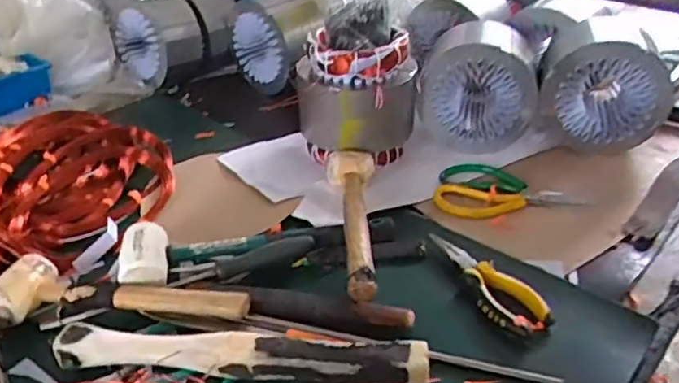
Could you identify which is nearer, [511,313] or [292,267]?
[511,313]

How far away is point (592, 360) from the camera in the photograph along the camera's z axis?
1.796ft

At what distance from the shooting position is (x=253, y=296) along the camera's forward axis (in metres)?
0.61

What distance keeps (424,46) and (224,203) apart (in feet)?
1.41

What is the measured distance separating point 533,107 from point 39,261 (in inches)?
24.67

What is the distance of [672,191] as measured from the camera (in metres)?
0.78

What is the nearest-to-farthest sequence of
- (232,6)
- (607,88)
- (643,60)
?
1. (643,60)
2. (607,88)
3. (232,6)

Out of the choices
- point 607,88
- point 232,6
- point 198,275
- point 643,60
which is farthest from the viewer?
point 232,6

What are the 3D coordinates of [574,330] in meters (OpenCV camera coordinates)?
(0.213, 0.126, 0.572)

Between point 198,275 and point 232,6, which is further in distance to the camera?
point 232,6

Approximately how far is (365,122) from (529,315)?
1.097 ft

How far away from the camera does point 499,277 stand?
2.048 ft

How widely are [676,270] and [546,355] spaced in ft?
0.69

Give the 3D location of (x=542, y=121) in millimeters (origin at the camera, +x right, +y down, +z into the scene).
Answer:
(273, -94, 845)

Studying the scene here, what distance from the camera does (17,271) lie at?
62.8 centimetres

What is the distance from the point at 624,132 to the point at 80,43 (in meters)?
0.83

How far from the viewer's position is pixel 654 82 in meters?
0.77

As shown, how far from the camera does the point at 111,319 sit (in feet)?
2.04

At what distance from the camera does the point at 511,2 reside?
1.08m

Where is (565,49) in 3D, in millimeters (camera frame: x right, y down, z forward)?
(308, -194, 858)

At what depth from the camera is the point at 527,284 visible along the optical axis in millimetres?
613

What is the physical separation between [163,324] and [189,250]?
0.290 ft

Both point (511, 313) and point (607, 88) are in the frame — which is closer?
point (511, 313)
